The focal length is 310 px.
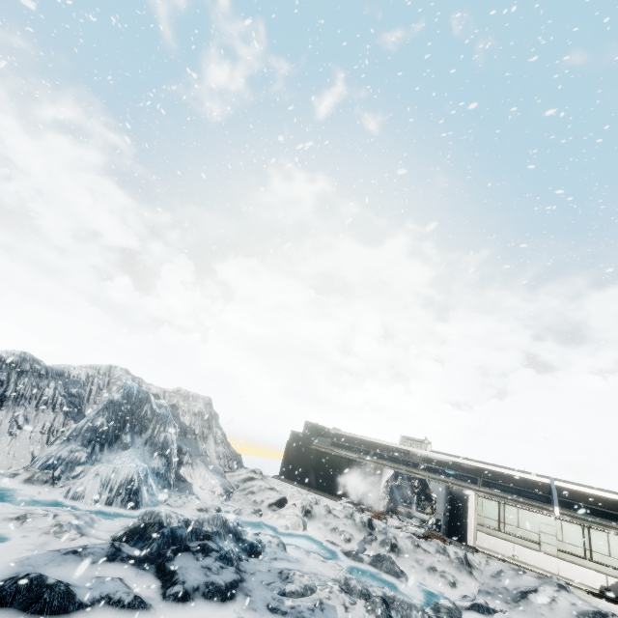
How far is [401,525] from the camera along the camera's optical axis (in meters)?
18.3

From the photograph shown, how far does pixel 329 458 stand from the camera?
23.9 metres

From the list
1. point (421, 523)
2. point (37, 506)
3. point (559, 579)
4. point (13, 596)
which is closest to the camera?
point (13, 596)

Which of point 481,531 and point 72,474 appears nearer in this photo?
point 72,474

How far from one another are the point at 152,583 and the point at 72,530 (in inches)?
136

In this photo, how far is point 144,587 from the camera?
27.2 feet

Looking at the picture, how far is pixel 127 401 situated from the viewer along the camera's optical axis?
2008cm

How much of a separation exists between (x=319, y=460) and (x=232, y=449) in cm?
716

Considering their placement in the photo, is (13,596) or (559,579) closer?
(13,596)

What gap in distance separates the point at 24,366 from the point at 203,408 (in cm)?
1180

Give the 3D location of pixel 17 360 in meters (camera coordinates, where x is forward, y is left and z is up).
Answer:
(17.94, 16.90, -3.00)

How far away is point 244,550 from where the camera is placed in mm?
11586

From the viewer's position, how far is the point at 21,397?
17.2m

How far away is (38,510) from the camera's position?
1050 centimetres

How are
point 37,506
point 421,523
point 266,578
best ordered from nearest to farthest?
point 266,578, point 37,506, point 421,523

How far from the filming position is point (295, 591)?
9492mm

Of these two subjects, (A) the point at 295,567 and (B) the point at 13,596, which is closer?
(B) the point at 13,596

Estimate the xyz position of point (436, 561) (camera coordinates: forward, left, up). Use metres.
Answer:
(14.88, -6.16, -12.16)

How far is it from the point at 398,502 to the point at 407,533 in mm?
10307

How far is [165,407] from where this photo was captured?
22812mm

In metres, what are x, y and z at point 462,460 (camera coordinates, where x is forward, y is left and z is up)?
(22.03, -10.91, -10.77)

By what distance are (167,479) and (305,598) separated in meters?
11.3

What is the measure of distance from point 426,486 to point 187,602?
24555mm
